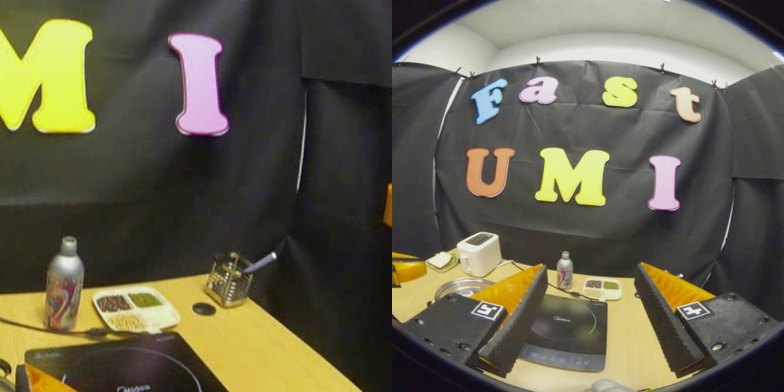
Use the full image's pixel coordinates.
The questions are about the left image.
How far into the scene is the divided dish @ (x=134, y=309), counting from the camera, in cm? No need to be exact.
Approx. 67 cm

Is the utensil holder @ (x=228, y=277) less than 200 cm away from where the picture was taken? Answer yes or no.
Yes

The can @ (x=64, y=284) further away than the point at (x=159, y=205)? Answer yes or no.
No

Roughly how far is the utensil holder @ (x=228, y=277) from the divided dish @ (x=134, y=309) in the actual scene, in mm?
Approx. 214 mm

